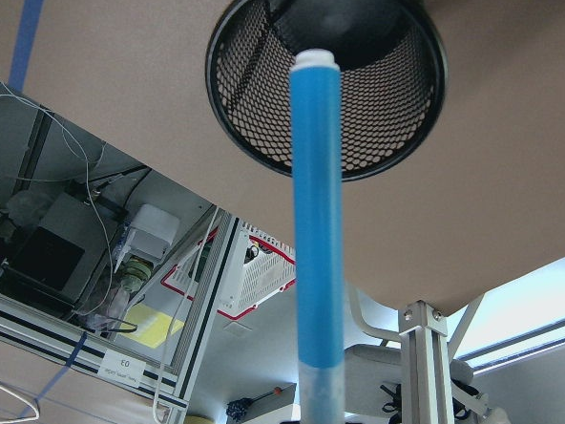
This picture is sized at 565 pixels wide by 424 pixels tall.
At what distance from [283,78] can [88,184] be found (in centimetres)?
145.0

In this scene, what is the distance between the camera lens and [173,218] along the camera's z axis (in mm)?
1636

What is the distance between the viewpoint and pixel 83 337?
2.818 feet

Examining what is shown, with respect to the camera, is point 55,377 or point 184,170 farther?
point 55,377

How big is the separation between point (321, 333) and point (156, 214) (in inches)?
60.86

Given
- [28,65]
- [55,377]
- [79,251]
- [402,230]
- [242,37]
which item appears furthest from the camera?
[79,251]

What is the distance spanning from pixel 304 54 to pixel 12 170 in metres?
1.761

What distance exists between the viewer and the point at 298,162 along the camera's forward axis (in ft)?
0.376

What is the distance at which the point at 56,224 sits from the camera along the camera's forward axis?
55.13 inches

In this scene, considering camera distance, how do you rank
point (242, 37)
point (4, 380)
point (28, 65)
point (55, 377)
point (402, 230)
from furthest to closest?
point (4, 380) → point (55, 377) → point (402, 230) → point (28, 65) → point (242, 37)

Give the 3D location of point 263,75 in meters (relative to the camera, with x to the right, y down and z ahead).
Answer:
(-0.009, -0.069, 0.224)

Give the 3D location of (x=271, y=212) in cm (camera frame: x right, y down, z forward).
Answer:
(-0.9, 0.0, 36.8)

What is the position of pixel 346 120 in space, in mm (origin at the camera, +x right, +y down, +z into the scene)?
(33, -47, 226)

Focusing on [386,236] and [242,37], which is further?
[386,236]

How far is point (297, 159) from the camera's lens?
0.115 metres

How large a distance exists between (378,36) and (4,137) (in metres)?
1.579

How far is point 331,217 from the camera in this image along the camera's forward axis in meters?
0.116

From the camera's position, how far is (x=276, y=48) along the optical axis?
0.811ft

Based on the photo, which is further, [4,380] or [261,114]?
[4,380]

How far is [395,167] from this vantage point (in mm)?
313

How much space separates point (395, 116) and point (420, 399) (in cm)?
26.5

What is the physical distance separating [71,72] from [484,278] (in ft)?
1.190

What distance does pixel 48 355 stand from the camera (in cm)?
81.8
